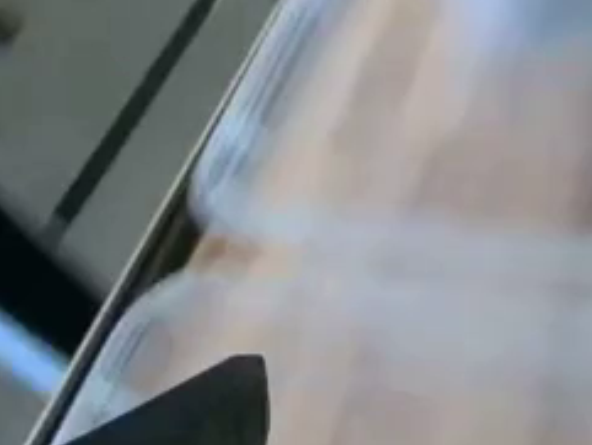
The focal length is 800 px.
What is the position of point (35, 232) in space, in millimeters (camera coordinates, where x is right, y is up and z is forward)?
(-328, -14, 1112)

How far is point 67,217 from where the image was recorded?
1.978 metres

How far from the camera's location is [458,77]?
498 mm

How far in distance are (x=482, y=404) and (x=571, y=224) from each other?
109mm

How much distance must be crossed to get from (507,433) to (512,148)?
6.80 inches

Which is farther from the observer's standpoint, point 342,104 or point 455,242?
point 342,104

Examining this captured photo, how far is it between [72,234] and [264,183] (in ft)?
4.949

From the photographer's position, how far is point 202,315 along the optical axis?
18.16 inches

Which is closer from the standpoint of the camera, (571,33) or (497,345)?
(497,345)

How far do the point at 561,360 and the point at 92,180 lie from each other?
177.5 cm

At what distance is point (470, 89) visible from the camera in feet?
1.604

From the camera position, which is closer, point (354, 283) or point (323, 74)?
point (354, 283)

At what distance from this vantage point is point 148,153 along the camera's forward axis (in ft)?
6.619

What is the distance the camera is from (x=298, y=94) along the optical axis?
1.781 ft

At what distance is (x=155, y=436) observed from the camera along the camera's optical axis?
0.082m

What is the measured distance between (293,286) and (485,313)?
4.38 inches

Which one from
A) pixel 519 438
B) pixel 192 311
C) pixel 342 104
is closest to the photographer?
pixel 519 438

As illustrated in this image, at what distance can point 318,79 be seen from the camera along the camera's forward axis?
1.787 ft

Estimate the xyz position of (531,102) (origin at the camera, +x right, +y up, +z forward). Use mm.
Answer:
(141, 73, 463)

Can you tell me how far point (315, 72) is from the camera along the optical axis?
21.67 inches

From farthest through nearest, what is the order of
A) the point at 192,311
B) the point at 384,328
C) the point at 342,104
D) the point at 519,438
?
the point at 342,104
the point at 192,311
the point at 384,328
the point at 519,438

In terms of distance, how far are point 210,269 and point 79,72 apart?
1949 millimetres

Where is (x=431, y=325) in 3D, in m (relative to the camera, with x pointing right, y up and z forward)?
(0.069, -0.053, 0.400)
